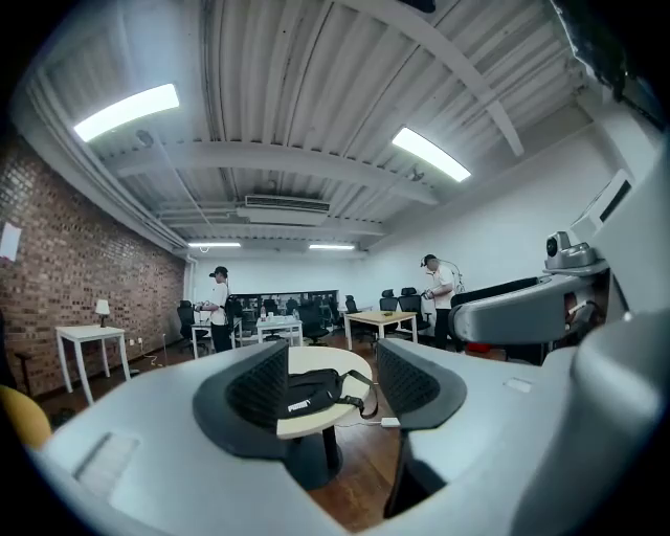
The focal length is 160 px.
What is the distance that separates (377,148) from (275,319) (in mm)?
3306

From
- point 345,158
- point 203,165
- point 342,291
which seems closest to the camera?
point 203,165

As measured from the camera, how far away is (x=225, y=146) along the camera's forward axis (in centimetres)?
135.5

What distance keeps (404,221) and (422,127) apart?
2302mm

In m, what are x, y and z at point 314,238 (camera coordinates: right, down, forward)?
(-0.659, -0.825, 4.917)

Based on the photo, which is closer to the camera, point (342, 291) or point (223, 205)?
point (223, 205)

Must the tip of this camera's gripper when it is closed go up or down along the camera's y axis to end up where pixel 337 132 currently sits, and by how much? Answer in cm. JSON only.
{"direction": "up", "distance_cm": 161.2}

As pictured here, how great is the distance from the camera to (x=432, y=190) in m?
2.62

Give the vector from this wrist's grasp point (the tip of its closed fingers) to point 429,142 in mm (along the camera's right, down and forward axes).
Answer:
(835, -1139, 964)

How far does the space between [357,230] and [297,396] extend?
3.71m

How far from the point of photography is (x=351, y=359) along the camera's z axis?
957 millimetres

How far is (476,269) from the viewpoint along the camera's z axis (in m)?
2.13

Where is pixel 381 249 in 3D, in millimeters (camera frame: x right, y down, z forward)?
(1361, -426, 4519)

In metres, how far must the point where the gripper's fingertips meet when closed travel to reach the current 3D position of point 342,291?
5.47

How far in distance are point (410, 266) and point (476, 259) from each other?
1.52m

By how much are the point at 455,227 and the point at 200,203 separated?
181.65 inches

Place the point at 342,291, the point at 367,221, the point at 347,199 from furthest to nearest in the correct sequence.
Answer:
the point at 342,291, the point at 367,221, the point at 347,199

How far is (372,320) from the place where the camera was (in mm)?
2345

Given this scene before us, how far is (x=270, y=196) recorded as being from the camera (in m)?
2.29

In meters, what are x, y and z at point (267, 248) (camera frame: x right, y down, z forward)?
(-1.985, -0.453, 4.380)

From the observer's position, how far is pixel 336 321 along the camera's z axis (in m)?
4.53

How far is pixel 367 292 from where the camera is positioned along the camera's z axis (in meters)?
5.08

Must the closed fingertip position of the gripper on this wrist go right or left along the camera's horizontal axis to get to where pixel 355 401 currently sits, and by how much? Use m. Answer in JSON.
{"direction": "right", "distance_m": 0.071}

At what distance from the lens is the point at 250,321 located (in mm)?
4354

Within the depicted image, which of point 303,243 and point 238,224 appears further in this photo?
point 303,243

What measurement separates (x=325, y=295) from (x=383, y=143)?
4531 millimetres

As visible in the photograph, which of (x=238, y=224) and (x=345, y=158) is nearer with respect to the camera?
(x=345, y=158)
